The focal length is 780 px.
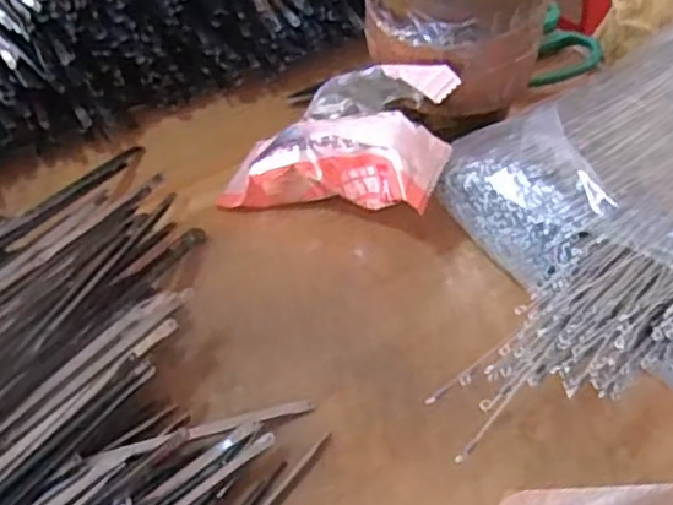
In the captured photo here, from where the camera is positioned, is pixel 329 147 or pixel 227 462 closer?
pixel 227 462

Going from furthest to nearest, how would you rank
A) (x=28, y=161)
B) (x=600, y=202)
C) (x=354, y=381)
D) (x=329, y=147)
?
(x=28, y=161) > (x=329, y=147) > (x=354, y=381) > (x=600, y=202)

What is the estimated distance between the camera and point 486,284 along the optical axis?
1.194ft

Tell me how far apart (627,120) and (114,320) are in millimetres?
232

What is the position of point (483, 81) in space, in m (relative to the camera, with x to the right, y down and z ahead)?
(0.069, -0.080, 0.365)

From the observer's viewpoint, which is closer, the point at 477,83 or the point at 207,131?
the point at 477,83

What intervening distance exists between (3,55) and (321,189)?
172mm

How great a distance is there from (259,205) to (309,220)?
27 mm

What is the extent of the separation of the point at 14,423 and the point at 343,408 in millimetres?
126

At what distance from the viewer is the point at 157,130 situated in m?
0.450

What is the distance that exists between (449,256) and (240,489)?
0.484 feet

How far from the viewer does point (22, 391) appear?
0.932 feet

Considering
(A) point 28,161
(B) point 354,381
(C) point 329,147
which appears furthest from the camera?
(A) point 28,161

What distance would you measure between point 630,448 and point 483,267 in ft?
0.340

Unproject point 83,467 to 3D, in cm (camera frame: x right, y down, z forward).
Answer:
(-8.8, 7.5, 27.7)

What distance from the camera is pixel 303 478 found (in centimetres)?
30.8

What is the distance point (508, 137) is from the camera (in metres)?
0.343

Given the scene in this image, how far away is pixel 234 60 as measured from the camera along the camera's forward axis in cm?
44.4

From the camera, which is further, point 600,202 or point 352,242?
point 352,242

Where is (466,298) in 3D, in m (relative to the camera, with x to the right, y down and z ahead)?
(0.060, 0.021, 0.360)

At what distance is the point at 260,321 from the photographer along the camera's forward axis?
360mm

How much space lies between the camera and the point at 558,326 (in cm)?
28.0

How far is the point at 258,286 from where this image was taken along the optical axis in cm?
37.2
